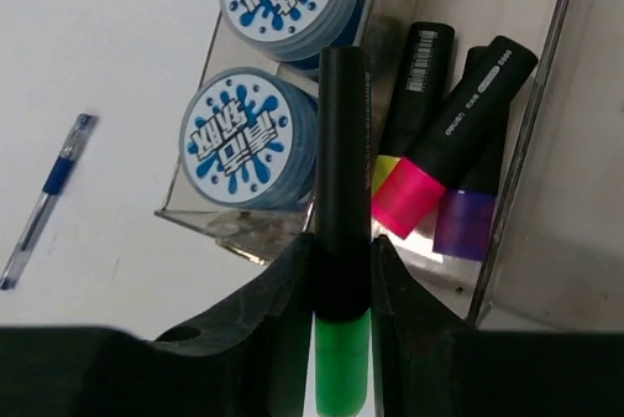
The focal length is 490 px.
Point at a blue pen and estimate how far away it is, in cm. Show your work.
Pixel: (80, 131)
Edge pixels: (2, 289), (89, 115)
Apparent size = √((89 - 2)² + (289 - 115)²) = 195 px
Actual size ≈ 15.0 cm
Distance from the camera = focal length · actual size / apparent size = 490 · 15.0 / 195 = 37.7 cm
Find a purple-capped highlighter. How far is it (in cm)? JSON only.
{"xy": [465, 217], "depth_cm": 23.2}
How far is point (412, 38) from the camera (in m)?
0.256
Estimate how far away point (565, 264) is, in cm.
23.2
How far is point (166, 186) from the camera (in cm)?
32.0
